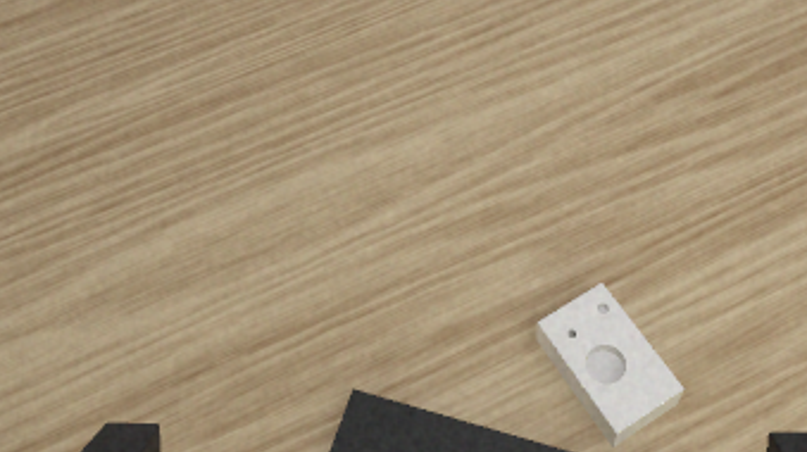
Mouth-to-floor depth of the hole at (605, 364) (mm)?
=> 9
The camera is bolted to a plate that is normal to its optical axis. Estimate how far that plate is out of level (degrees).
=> 28
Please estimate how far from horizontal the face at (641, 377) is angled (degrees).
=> 0
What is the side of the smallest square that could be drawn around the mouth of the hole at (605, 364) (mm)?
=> 19
